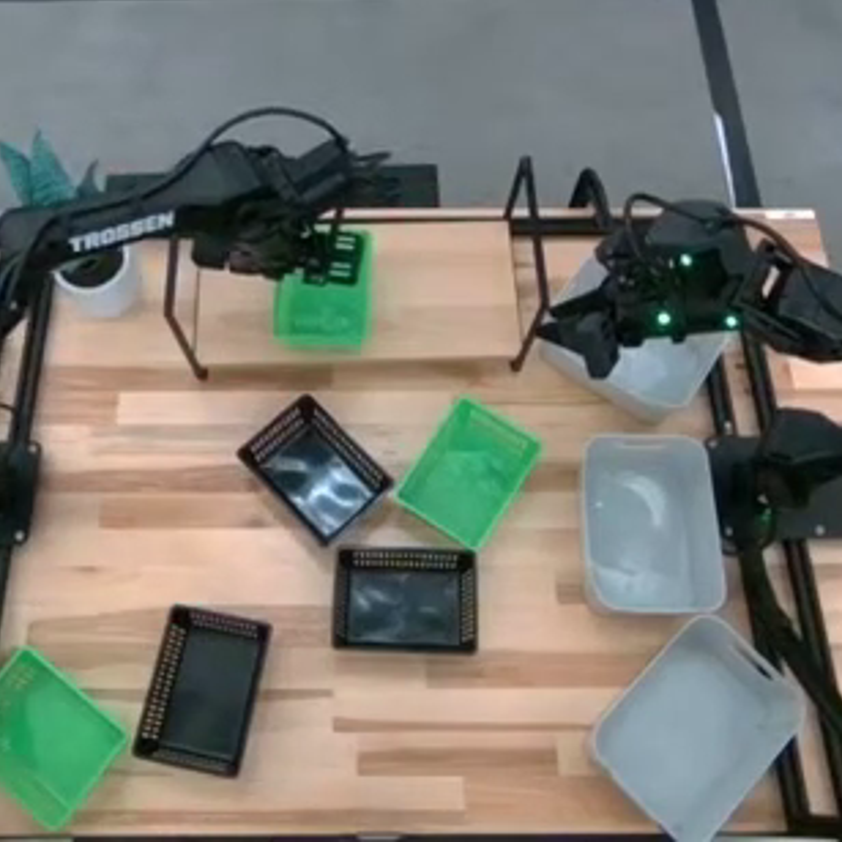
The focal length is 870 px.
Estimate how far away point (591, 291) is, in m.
0.903
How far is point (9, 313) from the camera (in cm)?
71.2
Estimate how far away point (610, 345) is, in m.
0.798
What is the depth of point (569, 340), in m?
0.865
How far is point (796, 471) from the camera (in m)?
0.894
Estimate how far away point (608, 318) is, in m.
0.799
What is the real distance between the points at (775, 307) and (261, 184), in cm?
45.0
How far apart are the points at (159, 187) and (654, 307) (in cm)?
46.4
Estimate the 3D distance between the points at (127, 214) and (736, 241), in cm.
50.8
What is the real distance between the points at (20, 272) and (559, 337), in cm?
50.5
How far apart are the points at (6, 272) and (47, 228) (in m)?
0.048
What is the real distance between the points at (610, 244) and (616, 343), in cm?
9.1
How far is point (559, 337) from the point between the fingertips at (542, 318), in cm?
4.9
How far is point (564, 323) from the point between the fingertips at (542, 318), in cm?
6.0
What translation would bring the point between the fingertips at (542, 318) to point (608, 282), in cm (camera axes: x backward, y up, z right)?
2.4, 3.6, 6.2
